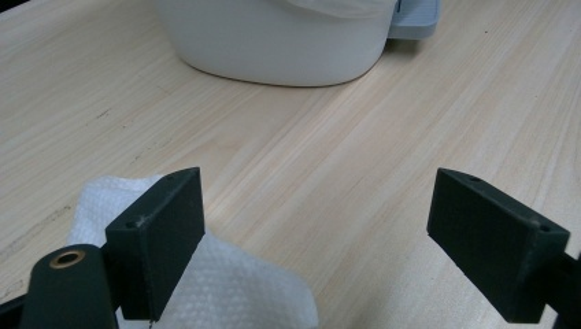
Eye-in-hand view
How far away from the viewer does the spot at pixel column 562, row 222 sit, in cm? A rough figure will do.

15cm

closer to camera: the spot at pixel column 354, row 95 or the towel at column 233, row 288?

The towel at column 233, row 288

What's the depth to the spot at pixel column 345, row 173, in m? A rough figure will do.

0.18m

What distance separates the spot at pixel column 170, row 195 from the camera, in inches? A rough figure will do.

3in

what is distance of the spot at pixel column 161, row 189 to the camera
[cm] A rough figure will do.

8cm

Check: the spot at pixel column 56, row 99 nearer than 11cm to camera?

No

